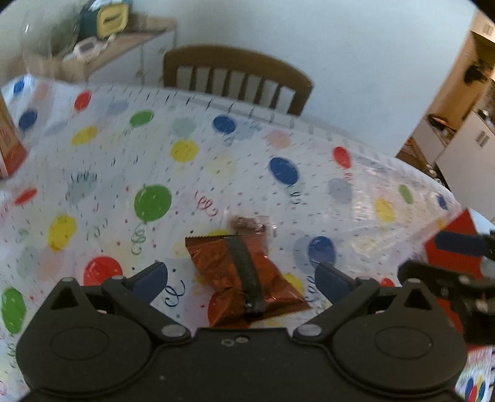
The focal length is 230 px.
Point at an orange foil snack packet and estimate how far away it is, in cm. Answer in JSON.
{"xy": [251, 289], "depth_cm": 16.5}
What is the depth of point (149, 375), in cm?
4.1
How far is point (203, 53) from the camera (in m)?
0.55
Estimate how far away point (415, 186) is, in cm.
38.8
